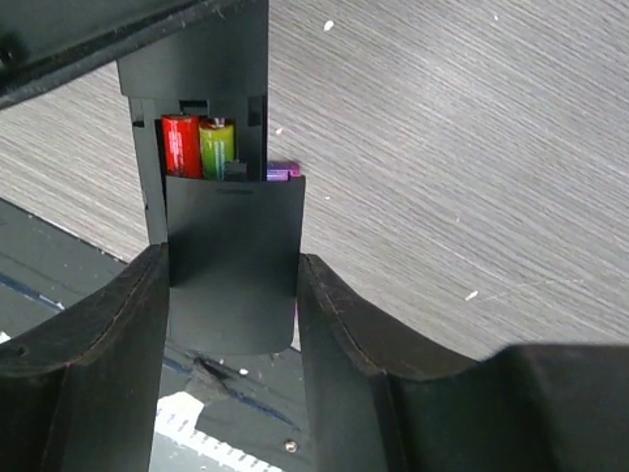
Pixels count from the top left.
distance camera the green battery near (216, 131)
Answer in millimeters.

136

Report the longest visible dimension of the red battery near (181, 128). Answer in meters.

0.018

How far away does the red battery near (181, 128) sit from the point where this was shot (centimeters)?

13.6

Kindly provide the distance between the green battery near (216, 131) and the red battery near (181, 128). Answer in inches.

0.4

